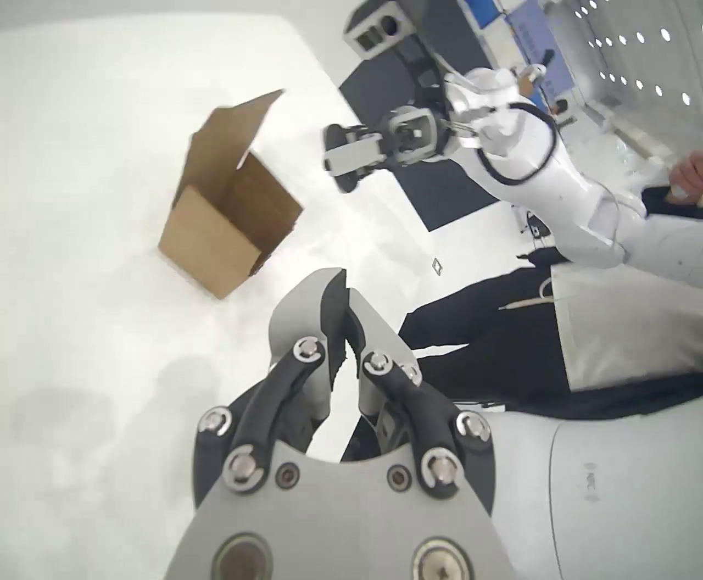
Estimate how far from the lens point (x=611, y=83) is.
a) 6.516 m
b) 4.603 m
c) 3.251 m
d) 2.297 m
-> b
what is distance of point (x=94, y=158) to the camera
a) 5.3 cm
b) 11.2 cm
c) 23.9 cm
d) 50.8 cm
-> c
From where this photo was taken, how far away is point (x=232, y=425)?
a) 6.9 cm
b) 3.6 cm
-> a
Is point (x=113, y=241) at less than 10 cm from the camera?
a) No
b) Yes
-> a
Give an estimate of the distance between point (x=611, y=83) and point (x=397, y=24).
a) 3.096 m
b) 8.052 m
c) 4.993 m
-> b
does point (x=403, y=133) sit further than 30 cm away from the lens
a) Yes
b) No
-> b
